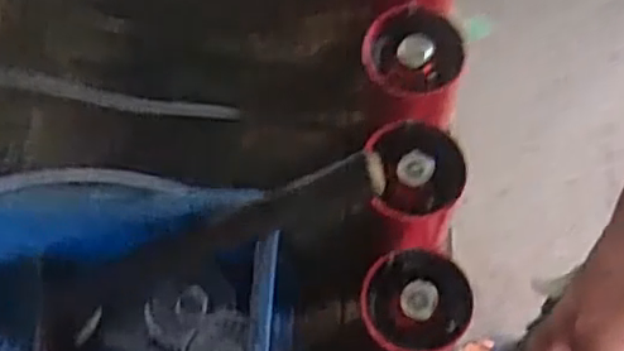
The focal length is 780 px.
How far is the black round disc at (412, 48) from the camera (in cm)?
60.2
